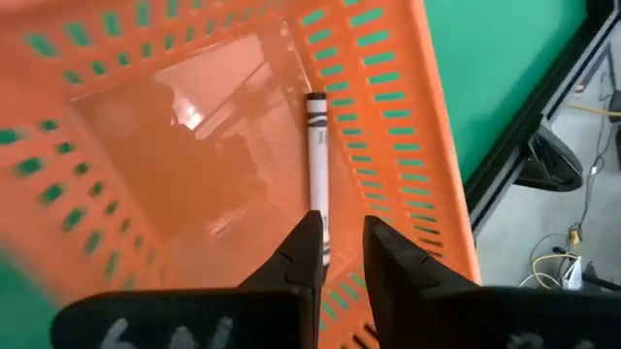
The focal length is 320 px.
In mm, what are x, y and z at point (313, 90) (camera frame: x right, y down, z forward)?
(0, -41, 150)

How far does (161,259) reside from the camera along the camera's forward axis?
12.7 centimetres

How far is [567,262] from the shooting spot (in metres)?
2.31

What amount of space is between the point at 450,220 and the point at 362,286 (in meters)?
0.06

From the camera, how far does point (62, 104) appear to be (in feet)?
0.34

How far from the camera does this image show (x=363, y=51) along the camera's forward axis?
0.406ft

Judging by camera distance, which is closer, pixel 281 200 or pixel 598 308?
pixel 598 308

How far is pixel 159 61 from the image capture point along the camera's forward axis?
0.11 metres

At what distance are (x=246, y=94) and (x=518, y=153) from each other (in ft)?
0.67

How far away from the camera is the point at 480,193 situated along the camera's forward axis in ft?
0.73

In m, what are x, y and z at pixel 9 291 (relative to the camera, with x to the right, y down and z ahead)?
(-0.101, 0.038, 0.104)

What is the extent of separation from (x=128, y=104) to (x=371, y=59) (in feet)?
0.30

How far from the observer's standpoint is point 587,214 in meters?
2.53

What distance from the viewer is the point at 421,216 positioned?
0.492 feet

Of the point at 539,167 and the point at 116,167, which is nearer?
the point at 116,167

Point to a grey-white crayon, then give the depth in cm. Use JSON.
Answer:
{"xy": [317, 159], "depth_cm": 15.1}

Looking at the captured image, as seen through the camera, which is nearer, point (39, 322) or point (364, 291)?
point (39, 322)

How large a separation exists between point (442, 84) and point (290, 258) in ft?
0.57
